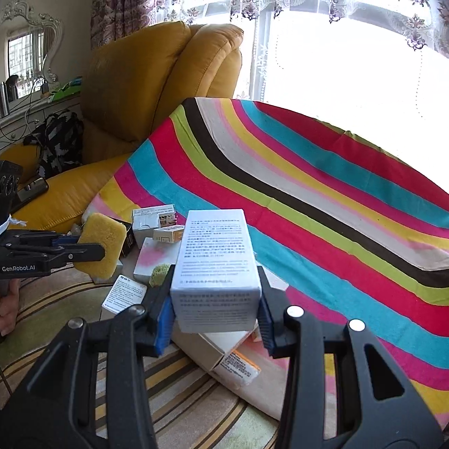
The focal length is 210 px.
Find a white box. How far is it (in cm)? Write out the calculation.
Pixel: (216, 269)
Edge pixels: (174, 272), (257, 270)
Apparent size = sqrt((257 - 174)^2 + (272 - 270)^2) = 83 px
True size: about 4.0 cm
Distance = focal length * true size / apparent size = 210 * 4.0 / 83 = 10.1 cm
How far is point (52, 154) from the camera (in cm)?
62.7
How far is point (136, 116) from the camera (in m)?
0.52
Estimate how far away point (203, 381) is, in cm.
18.2
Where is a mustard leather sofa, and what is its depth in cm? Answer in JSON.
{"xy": [152, 79], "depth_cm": 47.1}
